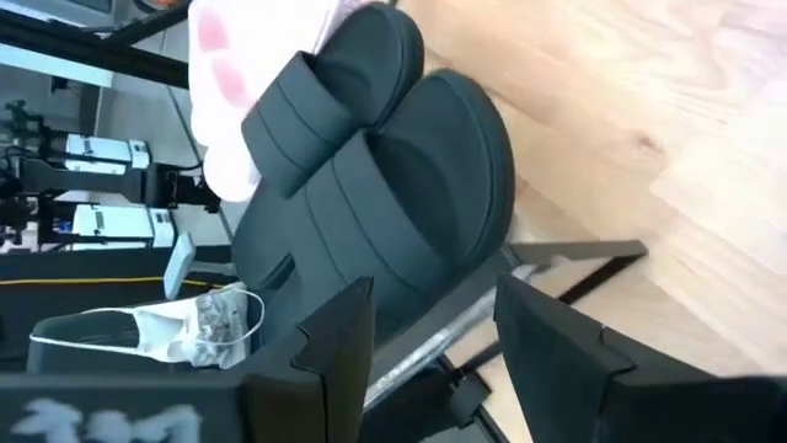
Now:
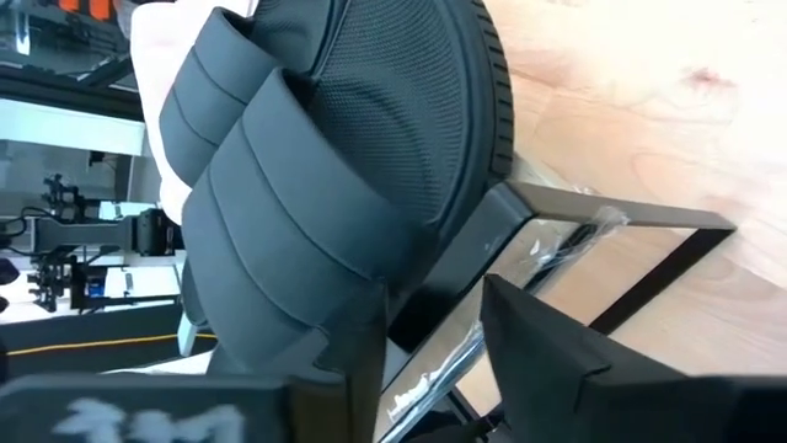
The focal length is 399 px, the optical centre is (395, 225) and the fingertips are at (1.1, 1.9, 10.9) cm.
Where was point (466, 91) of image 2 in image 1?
[489, 173]
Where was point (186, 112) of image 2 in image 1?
[277, 138]
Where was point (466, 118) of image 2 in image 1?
[489, 193]
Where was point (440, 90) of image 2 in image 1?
[470, 166]
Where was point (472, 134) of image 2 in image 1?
[491, 206]
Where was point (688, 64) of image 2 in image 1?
[635, 129]
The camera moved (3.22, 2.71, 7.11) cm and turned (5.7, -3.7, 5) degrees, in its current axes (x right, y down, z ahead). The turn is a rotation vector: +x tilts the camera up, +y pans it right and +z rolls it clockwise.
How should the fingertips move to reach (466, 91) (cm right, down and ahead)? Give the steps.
Same point in image 1: (489, 173)
Lens distortion: small
Corrected for the turn = (489, 173) rotated by (-5.7, 3.7, -5) degrees = (512, 203)
Disparity in y = 203 - 91 = 112 px
Pixels from centre = 203 - 225 = -22 px
Depth = (focal length · move down - pixels from centre · move ahead) / disparity = (399 · 2.71 - (-22) · 7.11) / 112 = (1081.29 - (-156.42)) / 112 = 1237.71 / 112 = 11.1 cm
Right of the camera = (x - centre x) · depth / focal length = (466 - 395) · 11.1 / 399 = 2.0 cm
Down from the camera = (y - centre y) · depth / focal length = (91 - 225) · 11.1 / 399 = -3.7 cm
Offset = (right, down, depth) - fingertips = (2.0, -3.7, 11.1) - (1.1, 1.9, 10.9) = (0.9, -5.6, 0.2) cm
Would closing now pinch that exact spot? no
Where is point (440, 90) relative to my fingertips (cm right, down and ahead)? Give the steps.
Same point in image 1: (470, 166)
Lens distortion: small
Corrected for the turn = (470, 166) rotated by (-5.7, 3.7, -5) degrees = (492, 198)
Disparity in y = 198 - 90 = 108 px
Pixels from centre = 198 - 225 = -27 px
Depth = (focal length · move down - pixels from centre · move ahead) / disparity = (399 · 2.71 - (-27) · 7.11) / 108 = (1081.29 - (-191.97)) / 108 = 1273.26 / 108 = 11.8 cm
Right of the camera = (x - centre x) · depth / focal length = (440 - 395) · 11.8 / 399 = 1.3 cm
Down from the camera = (y - centre y) · depth / focal length = (90 - 225) · 11.8 / 399 = -4.0 cm
Offset = (right, down, depth) - fingertips = (1.3, -4.0, 11.8) - (1.1, 1.9, 10.9) = (0.2, -5.9, 0.9) cm
Would closing now pinch that exact spot? no
